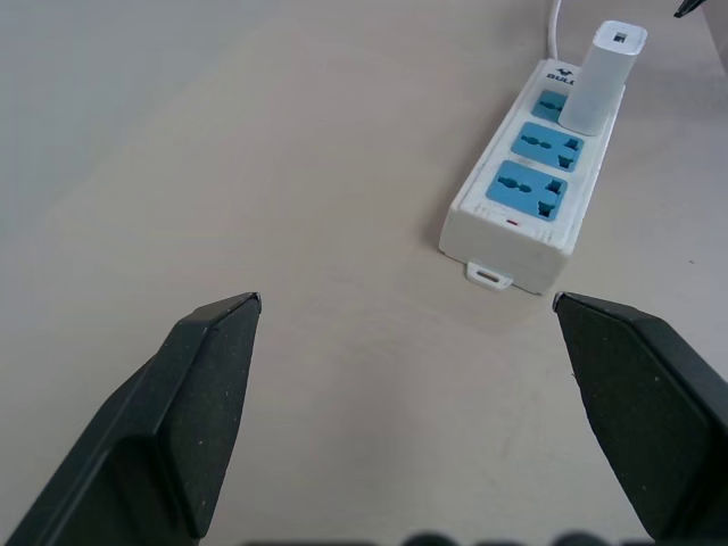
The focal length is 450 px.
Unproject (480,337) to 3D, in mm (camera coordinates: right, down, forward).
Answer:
(51, 27, 194)

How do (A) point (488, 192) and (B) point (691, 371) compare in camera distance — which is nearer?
(B) point (691, 371)

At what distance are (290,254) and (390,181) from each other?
0.073 metres

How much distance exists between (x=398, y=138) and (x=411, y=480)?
19.1 cm

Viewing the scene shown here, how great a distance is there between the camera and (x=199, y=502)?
6.8cm

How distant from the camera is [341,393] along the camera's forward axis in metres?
0.173

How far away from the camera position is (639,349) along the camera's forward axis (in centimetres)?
7.2

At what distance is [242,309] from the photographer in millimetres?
90

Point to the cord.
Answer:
[554,23]

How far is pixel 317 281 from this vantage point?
205 mm

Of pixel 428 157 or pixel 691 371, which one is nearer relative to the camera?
pixel 691 371

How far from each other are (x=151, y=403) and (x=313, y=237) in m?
0.163

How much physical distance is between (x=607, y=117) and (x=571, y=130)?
0.084 feet

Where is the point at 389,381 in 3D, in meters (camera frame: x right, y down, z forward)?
(0.011, 0.042, 0.179)

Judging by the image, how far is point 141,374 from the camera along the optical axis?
66 mm

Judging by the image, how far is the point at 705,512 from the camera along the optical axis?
0.201ft

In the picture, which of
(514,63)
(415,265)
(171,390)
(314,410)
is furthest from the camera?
(514,63)

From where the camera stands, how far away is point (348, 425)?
16.5cm
